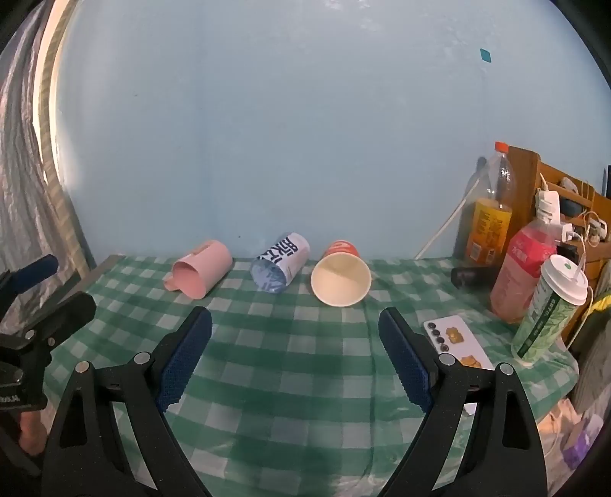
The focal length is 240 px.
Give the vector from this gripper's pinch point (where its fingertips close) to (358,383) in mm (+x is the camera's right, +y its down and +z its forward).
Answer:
(68, 115, 97)

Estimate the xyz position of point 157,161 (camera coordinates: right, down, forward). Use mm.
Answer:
(-292, -182, 409)

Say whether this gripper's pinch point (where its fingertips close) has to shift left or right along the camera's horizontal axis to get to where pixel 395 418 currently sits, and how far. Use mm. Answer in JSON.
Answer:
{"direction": "right", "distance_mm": 100}

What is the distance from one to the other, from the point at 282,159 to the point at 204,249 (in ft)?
0.676

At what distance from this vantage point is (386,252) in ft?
1.520

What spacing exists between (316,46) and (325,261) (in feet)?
1.208

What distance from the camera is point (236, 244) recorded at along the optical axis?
48.1cm

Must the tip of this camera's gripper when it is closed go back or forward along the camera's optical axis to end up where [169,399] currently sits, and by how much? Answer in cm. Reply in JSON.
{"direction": "back", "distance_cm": 6.9}

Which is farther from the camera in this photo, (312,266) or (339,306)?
(312,266)

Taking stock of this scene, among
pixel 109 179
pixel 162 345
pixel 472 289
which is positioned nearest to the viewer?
pixel 162 345

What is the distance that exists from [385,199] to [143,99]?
54.3cm

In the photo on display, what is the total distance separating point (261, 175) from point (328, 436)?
408 millimetres

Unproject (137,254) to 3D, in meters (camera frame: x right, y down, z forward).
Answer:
(-0.418, 0.017, 0.518)

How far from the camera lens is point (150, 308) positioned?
34.1cm

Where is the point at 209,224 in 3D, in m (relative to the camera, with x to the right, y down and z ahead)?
(-0.181, -0.050, 0.466)

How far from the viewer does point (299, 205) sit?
435 mm

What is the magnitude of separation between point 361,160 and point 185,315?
393 millimetres

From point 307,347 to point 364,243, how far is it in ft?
0.831

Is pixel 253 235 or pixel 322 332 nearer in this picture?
pixel 322 332

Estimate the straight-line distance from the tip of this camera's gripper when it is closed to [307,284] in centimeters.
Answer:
27.5

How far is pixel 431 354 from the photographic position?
0.071 meters

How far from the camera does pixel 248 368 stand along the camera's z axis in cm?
25.2

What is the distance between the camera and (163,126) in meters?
0.374

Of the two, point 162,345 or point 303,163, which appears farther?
point 303,163

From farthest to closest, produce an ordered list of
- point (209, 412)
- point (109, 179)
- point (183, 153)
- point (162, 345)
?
point (109, 179)
point (183, 153)
point (209, 412)
point (162, 345)

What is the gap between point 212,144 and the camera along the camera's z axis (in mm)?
390

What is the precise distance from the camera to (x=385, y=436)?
163mm
